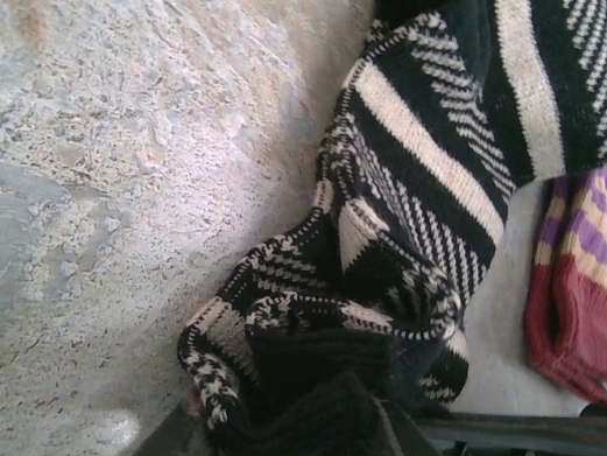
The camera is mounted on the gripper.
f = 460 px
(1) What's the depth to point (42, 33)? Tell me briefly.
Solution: Point (42, 33) sits 7.8 centimetres from the camera.
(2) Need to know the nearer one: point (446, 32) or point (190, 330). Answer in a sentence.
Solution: Comparing point (446, 32) with point (190, 330), the nearer to the camera is point (190, 330).
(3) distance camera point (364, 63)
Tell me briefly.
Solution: The scene depth at point (364, 63) is 11.7 centimetres.
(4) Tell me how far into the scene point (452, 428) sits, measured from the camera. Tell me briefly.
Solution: From the lens, point (452, 428) is about 10.7 centimetres away.
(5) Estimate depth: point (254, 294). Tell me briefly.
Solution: Point (254, 294) is at a depth of 9.9 centimetres.
